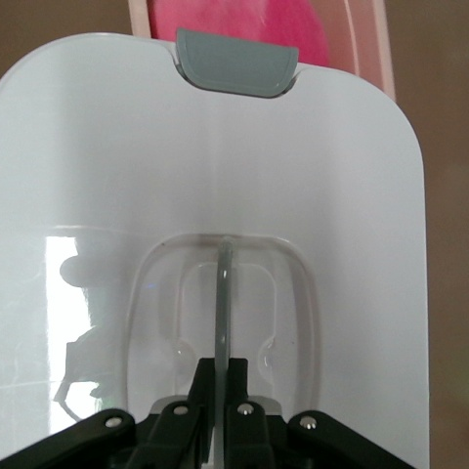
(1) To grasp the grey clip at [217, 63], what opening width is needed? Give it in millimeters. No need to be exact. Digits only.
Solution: 26
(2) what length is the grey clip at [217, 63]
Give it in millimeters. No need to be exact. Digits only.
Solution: 57
